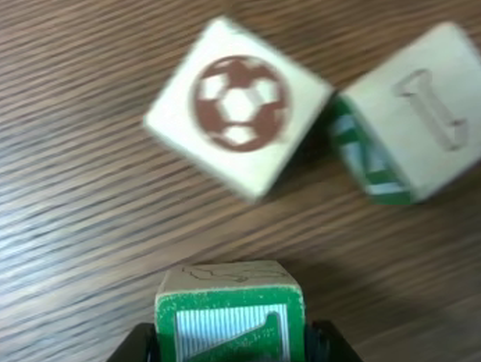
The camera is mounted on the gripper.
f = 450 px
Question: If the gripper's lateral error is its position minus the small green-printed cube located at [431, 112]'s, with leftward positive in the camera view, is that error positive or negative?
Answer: positive

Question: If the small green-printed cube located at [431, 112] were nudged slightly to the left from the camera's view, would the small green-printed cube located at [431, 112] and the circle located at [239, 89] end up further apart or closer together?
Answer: closer together

